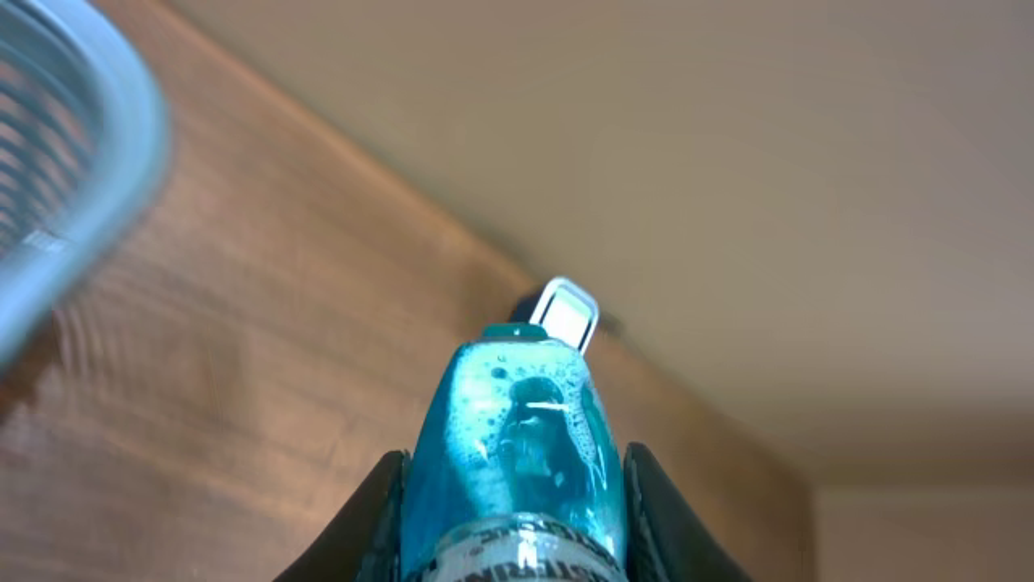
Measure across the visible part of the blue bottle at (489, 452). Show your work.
Actual size: about 3.2 cm
Edge pixels: (416, 452), (616, 452)
Size in the image = 616 - 416 = 200 px
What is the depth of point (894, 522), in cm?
91.8
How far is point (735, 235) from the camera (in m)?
0.608
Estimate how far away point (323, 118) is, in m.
0.607
